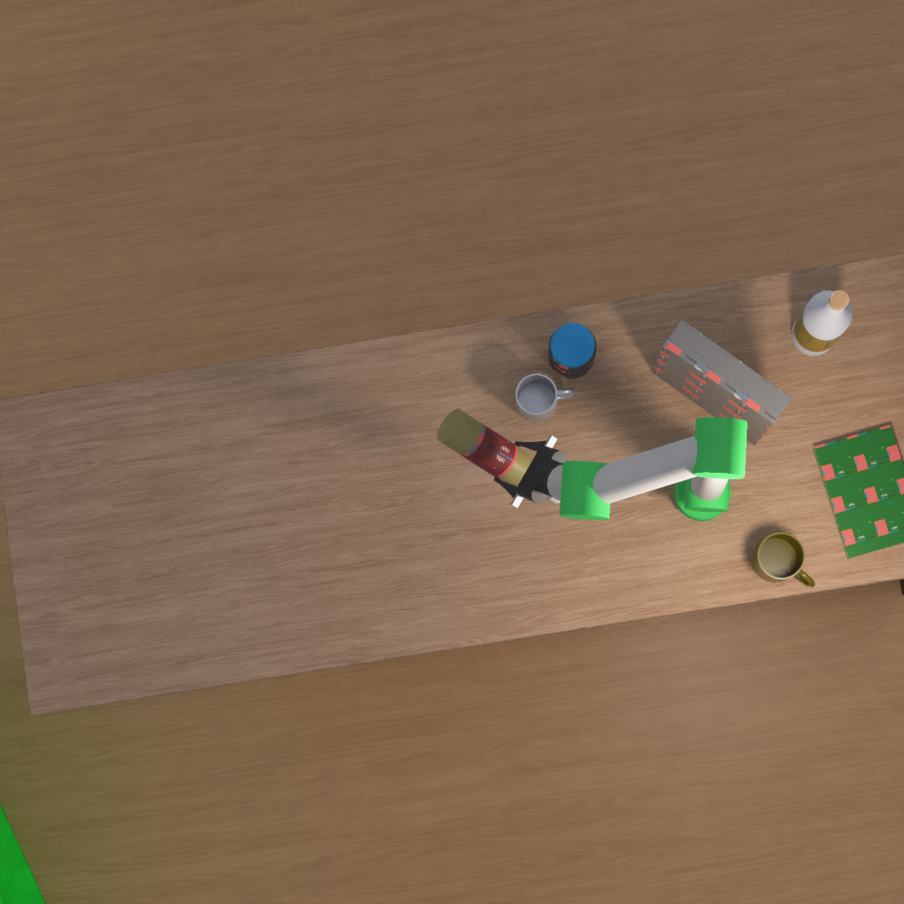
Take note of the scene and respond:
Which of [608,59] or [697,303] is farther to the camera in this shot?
[608,59]

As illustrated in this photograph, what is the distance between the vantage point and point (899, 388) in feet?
10.933

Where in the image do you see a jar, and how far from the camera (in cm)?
[571, 351], 325.1 cm

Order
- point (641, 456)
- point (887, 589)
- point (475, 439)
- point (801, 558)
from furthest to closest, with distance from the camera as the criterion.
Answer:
point (887, 589) > point (801, 558) > point (475, 439) > point (641, 456)

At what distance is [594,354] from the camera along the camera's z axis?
3267 millimetres

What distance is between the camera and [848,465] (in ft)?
10.841

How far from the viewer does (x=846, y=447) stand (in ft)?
10.854

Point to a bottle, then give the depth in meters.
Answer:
[484, 447], 2.996 meters

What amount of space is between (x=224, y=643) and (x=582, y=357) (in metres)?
0.787

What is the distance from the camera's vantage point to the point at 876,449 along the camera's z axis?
3305 mm

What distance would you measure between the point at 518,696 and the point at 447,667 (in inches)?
6.47

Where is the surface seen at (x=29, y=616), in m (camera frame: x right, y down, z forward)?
(-0.733, 0.285, 3.354)

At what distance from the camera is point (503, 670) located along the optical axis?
417.5 centimetres

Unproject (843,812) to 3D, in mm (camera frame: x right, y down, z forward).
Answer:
(832, 764, 4105)

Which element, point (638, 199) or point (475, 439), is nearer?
point (475, 439)

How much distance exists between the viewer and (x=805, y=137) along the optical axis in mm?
4288

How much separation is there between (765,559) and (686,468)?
0.642m

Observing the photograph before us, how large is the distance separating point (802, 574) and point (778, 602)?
3.146ft

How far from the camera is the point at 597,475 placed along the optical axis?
277.4 cm
